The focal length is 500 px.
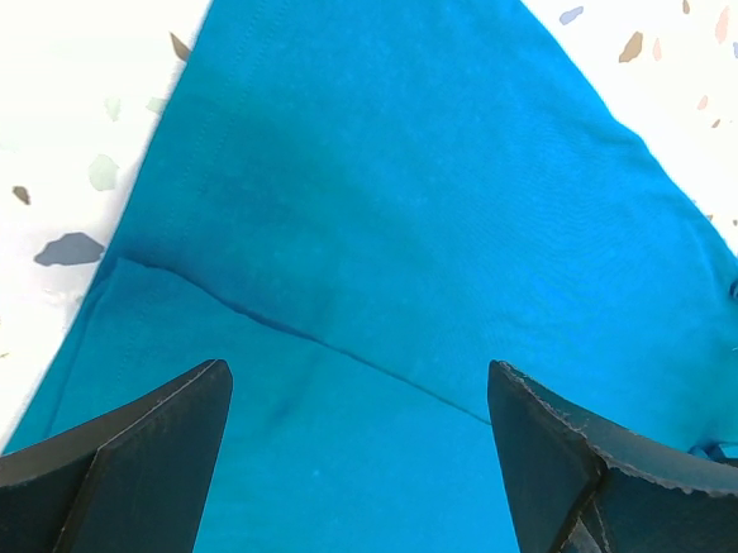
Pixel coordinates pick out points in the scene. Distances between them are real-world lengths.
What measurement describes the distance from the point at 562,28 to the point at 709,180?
0.159 meters

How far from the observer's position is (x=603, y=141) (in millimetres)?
256

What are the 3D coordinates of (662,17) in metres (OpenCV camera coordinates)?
(0.154, -0.136, 0.254)

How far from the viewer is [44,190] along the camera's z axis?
161 millimetres

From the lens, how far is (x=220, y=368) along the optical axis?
0.140 metres

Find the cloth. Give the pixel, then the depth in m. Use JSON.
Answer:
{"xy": [389, 233], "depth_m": 0.218}

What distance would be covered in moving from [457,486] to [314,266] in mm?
161

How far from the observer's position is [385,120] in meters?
0.203

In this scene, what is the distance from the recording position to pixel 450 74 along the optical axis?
0.210m

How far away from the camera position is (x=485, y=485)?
28.7cm

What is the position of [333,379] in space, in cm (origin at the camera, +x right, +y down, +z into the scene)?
(-1.6, 4.7, 22.4)

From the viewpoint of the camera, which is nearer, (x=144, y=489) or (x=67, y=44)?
(x=144, y=489)

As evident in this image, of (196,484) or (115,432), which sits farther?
(196,484)

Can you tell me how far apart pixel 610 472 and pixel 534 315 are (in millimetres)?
208

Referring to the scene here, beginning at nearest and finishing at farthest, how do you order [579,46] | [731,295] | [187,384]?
[187,384], [579,46], [731,295]

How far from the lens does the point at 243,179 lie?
0.610 ft

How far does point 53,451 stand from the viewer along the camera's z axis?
0.267 feet

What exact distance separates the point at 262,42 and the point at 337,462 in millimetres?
184
